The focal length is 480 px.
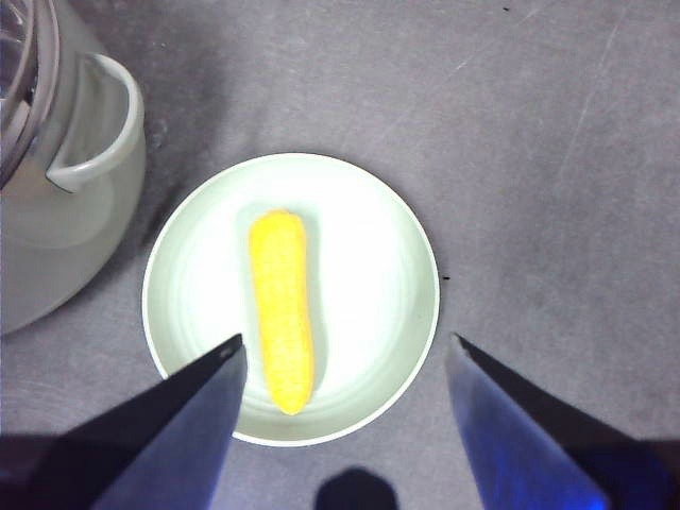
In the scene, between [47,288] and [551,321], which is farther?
[551,321]

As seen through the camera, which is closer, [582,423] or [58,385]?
[582,423]

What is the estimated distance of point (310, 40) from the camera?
40.8 centimetres

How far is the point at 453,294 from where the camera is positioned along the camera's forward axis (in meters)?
0.36

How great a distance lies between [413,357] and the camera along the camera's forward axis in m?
0.33

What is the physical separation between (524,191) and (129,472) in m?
0.36

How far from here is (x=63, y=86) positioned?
24.1cm

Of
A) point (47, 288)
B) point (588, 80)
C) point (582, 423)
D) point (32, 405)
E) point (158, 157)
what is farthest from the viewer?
point (588, 80)

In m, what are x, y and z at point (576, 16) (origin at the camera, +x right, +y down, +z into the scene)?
(0.200, -0.209, 0.423)

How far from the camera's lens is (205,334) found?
1.118 feet

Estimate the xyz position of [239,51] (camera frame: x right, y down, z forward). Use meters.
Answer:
(-0.091, -0.170, 0.403)

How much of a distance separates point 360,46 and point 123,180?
226 millimetres

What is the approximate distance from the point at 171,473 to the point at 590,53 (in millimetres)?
459

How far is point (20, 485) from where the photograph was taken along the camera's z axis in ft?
0.17

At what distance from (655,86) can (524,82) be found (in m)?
0.11

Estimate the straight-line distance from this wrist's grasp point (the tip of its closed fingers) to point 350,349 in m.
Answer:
0.21

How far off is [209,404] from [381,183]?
270mm

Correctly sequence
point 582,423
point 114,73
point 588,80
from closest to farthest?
point 582,423, point 114,73, point 588,80

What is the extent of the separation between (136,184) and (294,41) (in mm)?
184

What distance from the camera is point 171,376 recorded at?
3.94 inches

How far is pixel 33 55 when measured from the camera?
9.25 inches

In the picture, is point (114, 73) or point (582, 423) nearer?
point (582, 423)

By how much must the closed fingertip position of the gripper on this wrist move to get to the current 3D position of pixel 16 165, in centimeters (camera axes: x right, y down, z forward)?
(-15.6, -6.7, 9.1)

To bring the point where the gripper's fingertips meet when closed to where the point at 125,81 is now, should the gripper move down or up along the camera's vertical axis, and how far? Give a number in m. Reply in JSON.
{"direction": "up", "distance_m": 0.116}

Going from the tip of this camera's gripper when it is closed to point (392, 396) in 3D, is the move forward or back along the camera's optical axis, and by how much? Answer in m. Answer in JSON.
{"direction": "forward", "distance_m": 0.183}

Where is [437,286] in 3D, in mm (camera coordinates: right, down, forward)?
(62, 23, 335)

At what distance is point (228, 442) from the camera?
10.6 centimetres
